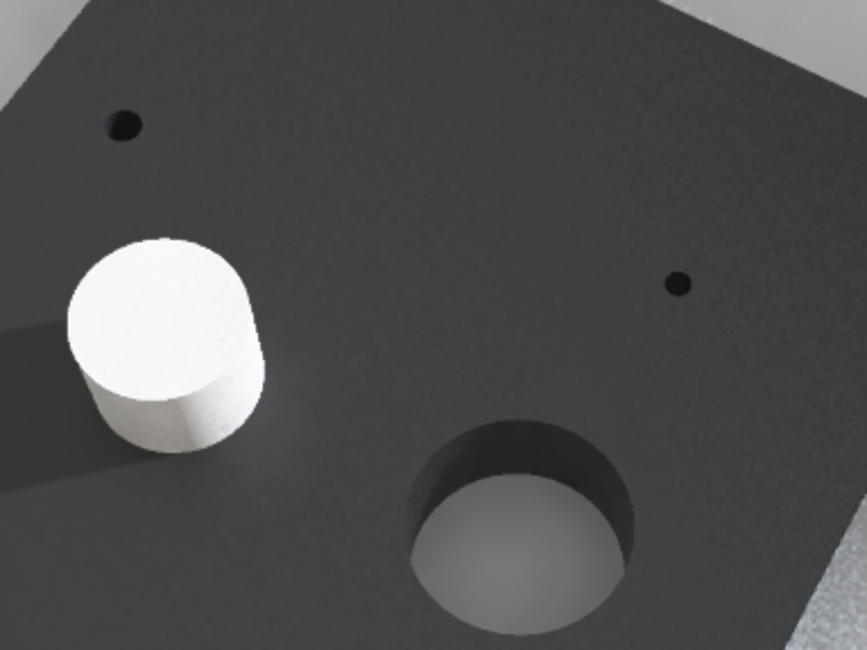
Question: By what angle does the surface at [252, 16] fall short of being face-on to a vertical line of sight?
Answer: Approx. 0 deg

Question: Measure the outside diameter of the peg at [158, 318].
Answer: Approx. 2.6 cm

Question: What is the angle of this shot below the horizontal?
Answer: Approx. 62 deg

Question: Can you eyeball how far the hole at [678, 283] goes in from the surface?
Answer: Approx. 0.5 cm

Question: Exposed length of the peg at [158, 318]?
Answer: Approx. 1.8 cm

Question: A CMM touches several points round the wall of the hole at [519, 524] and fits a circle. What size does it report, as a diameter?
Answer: Approx. 3.4 cm

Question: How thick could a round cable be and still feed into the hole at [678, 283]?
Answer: Approx. 0.4 cm

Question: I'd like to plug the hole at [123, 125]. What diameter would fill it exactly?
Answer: Approx. 0.6 cm

